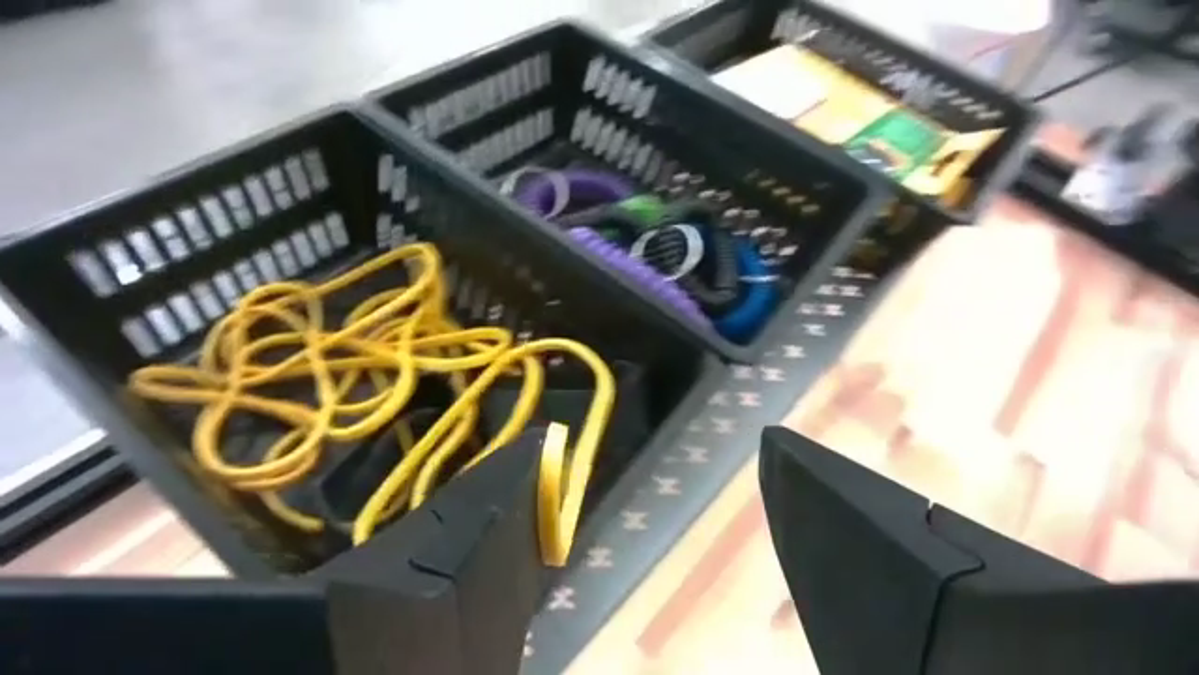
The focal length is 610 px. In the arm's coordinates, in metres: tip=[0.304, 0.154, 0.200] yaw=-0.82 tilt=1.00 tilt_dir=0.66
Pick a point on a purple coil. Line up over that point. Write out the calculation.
Purple coil: pixel (660, 287)
Spot straight below the gripper: (603, 577)
Offset right in the image ≈ 0.010 m
Offset up in the image ≈ 0.068 m
Image right, in the arm's axes = (cos(yaw), sin(yaw)) = (cos(-0.82), sin(-0.82)) = (0.682, -0.731)
Image up, in the arm's axes = (-sin(yaw), cos(yaw)) = (0.731, 0.682)
Move = offset right · image right + offset up · image up = 0.010 · (0.682, -0.731) + 0.068 · (0.731, 0.682) = (0.057, 0.039) m
Target = tip + move = (0.304, 0.154) + (0.057, 0.039) = (0.361, 0.193) m
Length of the move = √(0.057² + 0.039²) = 0.069 m
Lined up already (within 0.02 m)? 0.069 ≥ 0.02, so no
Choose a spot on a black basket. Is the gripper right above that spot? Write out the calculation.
Black basket: pixel (547, 102)
Spot straight below the gripper: (603, 577)
Offset right in the image ≈ -0.027 m
Offset up in the image ≈ 0.199 m
Image right, in the arm's axes = (cos(yaw), sin(yaw)) = (cos(-0.82), sin(-0.82)) = (0.682, -0.731)
Image up, in the arm's axes = (-sin(yaw), cos(yaw)) = (0.731, 0.682)
Move = offset right · image right + offset up · image up = -0.027 · (0.682, -0.731) + 0.199 · (0.731, 0.682) = (0.127, 0.155) m
Target = tip + move = (0.304, 0.154) + (0.127, 0.155) = (0.431, 0.309) m
Length of the move = √(0.127² + 0.155²) = 0.200 m
Lined up (within 0.02 m)? 0.200 ≥ 0.02, so no
